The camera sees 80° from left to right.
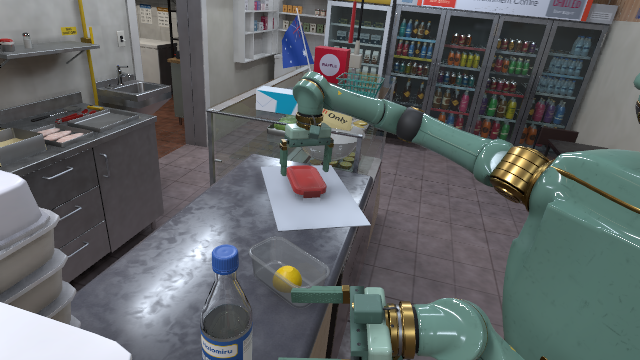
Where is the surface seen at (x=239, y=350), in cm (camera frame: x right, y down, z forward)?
(-10.3, 21.8, 49.2)

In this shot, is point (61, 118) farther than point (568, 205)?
Yes

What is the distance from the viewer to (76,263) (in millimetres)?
2212

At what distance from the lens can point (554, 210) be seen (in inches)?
27.26

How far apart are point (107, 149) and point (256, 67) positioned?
3564 mm

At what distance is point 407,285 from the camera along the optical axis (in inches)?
103.56

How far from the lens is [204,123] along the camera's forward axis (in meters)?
4.44

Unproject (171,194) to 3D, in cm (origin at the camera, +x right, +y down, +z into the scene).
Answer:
(-134.6, 13.1, 347.9)

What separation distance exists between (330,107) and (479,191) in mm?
3592

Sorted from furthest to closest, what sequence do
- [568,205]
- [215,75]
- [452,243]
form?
[215,75] > [452,243] > [568,205]

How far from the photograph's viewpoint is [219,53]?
4460mm

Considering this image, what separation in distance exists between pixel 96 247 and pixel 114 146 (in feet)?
2.05

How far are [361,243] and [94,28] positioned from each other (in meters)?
2.41

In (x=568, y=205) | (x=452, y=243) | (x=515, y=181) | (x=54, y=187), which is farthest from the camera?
(x=452, y=243)

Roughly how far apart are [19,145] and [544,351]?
2.20 metres

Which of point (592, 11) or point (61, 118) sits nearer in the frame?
point (61, 118)

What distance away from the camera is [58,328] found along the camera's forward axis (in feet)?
0.90

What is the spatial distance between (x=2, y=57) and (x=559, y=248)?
8.394 ft

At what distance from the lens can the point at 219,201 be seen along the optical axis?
3.385 feet

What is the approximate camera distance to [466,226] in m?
3.42

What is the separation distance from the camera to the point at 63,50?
7.461 feet

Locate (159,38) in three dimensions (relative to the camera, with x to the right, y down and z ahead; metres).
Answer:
(-2.717, -2.396, 6.497)

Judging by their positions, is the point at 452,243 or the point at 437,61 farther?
the point at 437,61
